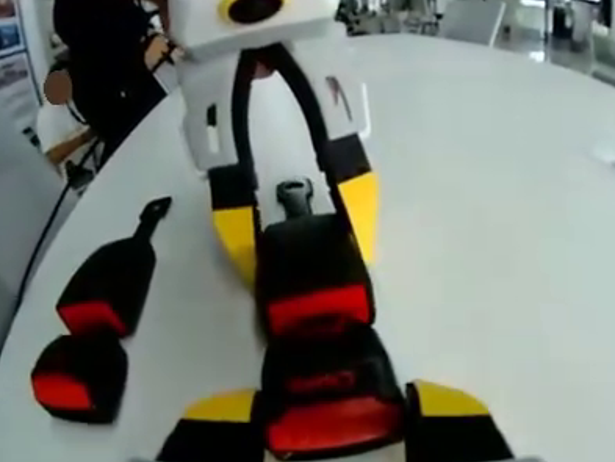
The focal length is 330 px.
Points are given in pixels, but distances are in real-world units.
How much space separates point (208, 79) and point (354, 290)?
0.118 m

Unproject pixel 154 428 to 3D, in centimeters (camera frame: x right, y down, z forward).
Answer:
(-7.1, 8.9, 12.0)

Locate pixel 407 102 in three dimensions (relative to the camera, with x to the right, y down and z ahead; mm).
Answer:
(138, -181, 424)

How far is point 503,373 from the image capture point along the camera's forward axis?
0.116 metres

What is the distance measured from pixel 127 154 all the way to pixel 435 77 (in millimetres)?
555

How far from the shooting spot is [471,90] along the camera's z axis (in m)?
0.462

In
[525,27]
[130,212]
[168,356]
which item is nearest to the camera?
[168,356]

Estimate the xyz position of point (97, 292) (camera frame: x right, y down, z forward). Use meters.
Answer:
(-0.116, 0.032, 0.154)

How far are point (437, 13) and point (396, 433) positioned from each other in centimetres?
639.1

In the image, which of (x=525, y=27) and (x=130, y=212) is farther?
(x=525, y=27)

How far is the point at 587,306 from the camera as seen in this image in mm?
128

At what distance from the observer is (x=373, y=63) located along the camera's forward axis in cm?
71.1

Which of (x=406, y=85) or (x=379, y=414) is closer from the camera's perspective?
(x=379, y=414)

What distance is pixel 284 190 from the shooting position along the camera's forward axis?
247mm

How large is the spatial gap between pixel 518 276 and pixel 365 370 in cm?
11.3

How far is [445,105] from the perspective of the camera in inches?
15.76

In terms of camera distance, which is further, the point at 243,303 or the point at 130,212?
the point at 130,212

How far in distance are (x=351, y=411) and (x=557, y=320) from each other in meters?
0.118

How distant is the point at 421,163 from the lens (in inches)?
10.70

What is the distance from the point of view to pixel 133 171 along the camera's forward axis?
38.0 cm

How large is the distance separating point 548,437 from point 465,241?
0.126m

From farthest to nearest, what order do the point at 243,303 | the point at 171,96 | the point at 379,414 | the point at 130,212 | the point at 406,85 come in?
1. the point at 171,96
2. the point at 406,85
3. the point at 130,212
4. the point at 243,303
5. the point at 379,414

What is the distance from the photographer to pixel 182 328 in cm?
16.7
